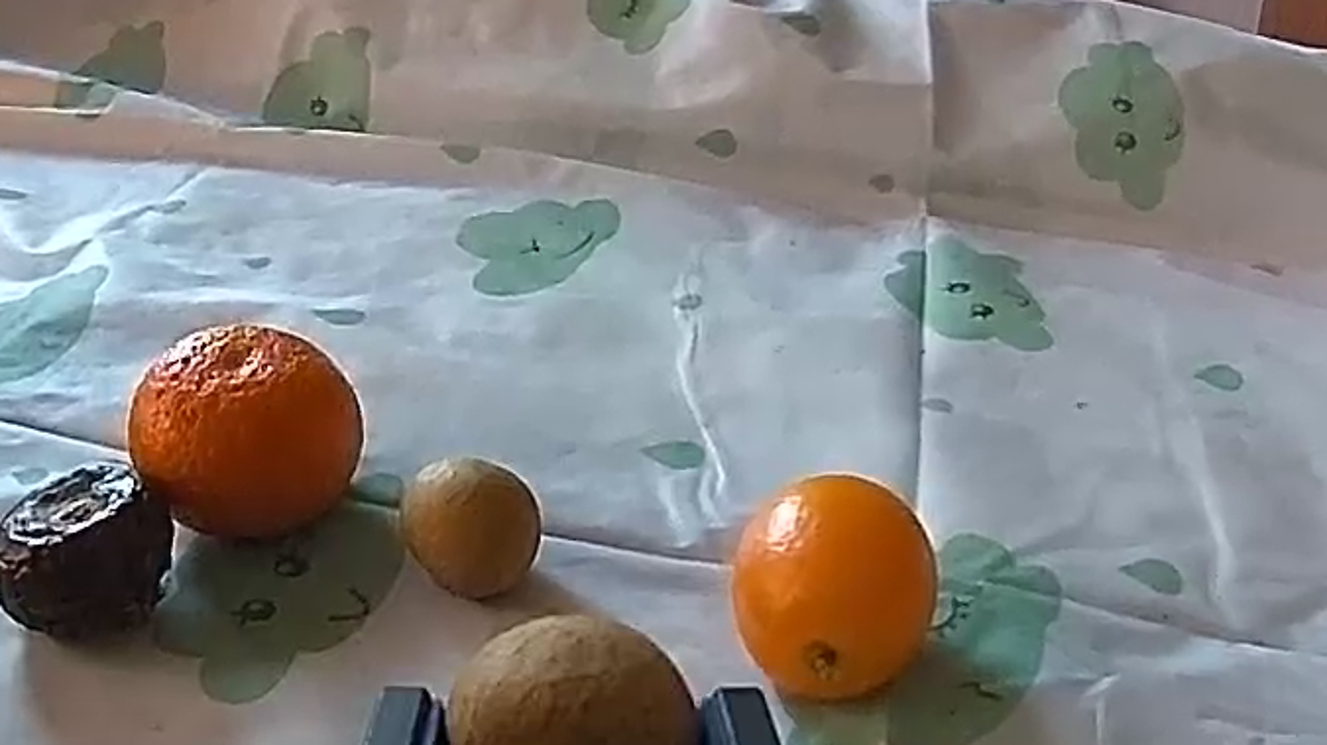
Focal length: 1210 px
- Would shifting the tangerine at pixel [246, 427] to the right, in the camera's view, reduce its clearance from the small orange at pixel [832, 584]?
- yes
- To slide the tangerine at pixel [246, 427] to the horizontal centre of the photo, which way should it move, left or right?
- right
